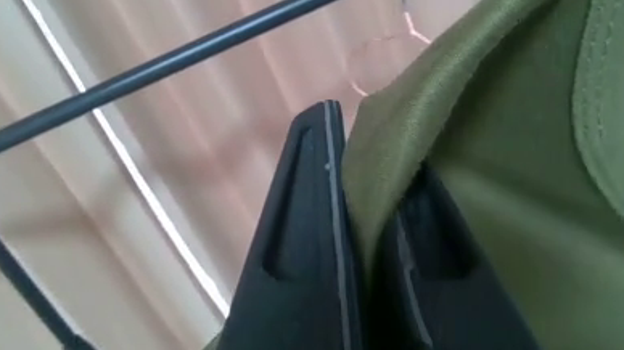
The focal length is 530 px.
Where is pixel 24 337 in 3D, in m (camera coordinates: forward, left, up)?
(0.891, 0.481, -0.274)

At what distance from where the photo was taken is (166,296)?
918mm

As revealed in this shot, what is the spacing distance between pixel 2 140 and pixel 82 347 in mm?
272

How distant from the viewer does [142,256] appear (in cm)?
87.2

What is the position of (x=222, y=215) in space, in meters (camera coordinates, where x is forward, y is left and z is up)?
(0.874, 0.146, -0.067)

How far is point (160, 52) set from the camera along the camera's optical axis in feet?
2.428

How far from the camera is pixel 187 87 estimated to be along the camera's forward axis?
768 millimetres

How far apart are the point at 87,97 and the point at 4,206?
0.376 meters

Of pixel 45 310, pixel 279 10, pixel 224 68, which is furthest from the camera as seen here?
pixel 224 68

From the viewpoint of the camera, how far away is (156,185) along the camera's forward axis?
2.641 ft

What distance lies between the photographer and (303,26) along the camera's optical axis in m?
0.766

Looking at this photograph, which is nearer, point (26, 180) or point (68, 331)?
point (68, 331)

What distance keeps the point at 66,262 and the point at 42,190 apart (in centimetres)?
12.7

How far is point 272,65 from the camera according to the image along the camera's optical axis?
0.789 m

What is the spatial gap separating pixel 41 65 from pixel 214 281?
1.427ft

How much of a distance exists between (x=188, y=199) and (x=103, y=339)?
0.295 metres

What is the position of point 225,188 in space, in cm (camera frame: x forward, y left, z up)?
(85.8, 13.9, -2.1)

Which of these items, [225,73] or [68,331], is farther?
[225,73]

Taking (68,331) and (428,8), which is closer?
(68,331)

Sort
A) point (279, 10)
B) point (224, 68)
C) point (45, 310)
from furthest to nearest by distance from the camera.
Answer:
point (224, 68) → point (45, 310) → point (279, 10)

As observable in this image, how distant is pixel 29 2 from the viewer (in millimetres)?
657

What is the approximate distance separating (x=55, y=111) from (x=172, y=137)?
0.287 metres

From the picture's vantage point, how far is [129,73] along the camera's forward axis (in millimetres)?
510
